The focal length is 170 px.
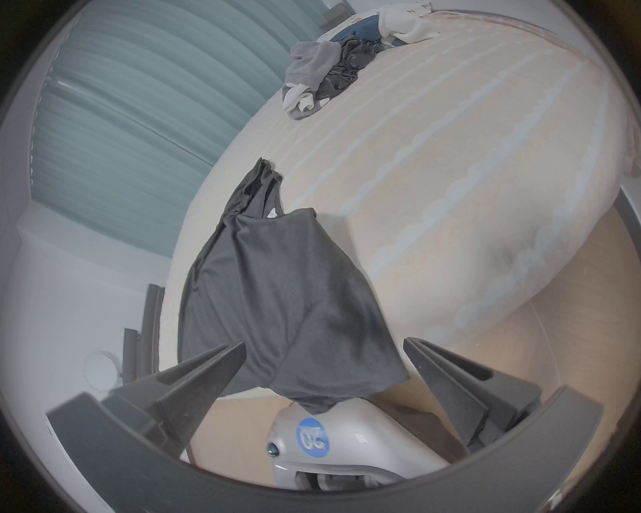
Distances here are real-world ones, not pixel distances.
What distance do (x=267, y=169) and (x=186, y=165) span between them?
1.670m

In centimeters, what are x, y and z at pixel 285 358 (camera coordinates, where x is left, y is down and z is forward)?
(3.5, 10.4, 16.1)

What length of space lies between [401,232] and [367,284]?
0.175ft

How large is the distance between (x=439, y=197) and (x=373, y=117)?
174 mm

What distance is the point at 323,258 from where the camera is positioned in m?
0.152

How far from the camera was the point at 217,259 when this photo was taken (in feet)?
1.193

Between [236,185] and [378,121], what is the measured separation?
1.411 feet

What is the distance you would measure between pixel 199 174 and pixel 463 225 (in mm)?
2009

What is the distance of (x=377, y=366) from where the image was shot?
115mm

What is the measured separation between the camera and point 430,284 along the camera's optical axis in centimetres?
11.5

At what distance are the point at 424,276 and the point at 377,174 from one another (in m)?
0.119

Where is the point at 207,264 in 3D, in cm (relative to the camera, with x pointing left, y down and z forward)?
(28.8, 1.9, 39.8)

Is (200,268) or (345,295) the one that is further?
(200,268)

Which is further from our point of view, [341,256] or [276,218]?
[276,218]

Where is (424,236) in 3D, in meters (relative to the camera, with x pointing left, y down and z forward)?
(-0.084, -0.016, 0.127)

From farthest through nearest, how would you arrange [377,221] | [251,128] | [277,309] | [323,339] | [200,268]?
1. [251,128]
2. [200,268]
3. [277,309]
4. [377,221]
5. [323,339]

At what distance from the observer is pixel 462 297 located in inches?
3.90

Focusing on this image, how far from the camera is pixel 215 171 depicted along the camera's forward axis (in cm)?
95.8

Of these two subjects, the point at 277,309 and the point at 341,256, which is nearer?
the point at 341,256

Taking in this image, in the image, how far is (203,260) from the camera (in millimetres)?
423

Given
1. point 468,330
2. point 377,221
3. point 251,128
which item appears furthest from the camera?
point 251,128

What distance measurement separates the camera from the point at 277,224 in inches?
8.82

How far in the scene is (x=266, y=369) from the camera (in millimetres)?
177
